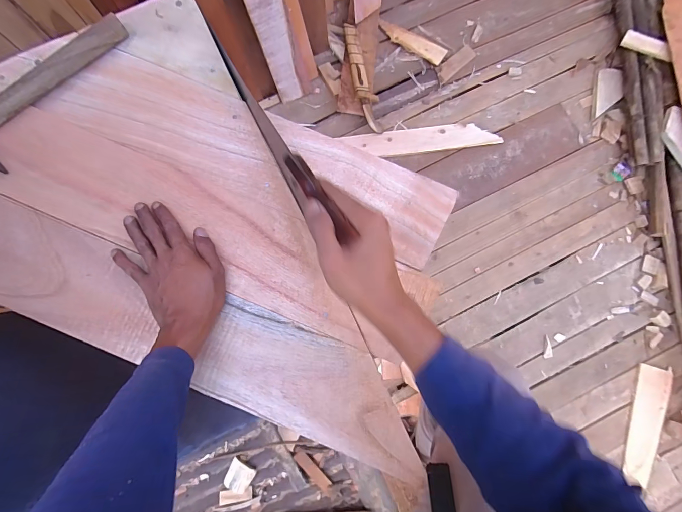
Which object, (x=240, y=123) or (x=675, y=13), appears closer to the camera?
(x=240, y=123)

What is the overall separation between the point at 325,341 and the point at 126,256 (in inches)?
10.32

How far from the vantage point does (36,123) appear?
425 millimetres

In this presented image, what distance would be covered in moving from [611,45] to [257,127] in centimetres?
172.1

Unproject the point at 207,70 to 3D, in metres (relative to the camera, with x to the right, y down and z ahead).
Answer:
(-0.182, -0.252, 0.453)

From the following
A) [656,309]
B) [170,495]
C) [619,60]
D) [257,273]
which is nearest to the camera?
[170,495]

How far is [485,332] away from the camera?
1184 mm

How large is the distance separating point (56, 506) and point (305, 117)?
1.29 metres

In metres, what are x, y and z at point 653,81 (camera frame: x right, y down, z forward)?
(1.167, -0.654, 1.266)

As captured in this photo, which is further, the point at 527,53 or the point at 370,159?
the point at 527,53

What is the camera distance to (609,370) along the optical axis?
45.62 inches

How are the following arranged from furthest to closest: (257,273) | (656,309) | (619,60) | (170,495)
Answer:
(619,60) > (656,309) > (257,273) > (170,495)

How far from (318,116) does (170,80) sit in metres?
0.93

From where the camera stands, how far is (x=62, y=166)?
0.42m

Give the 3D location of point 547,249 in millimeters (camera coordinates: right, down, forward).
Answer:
(743, -26, 1222)

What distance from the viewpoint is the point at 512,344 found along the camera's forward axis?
1.18 m

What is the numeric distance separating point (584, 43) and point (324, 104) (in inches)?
44.97

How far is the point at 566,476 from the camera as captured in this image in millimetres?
241

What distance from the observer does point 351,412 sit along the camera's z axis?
398 mm

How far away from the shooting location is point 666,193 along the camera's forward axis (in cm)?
119.9

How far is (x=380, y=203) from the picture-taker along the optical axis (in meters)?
0.44

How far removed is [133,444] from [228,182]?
0.967 feet

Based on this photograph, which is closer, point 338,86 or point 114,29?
point 114,29
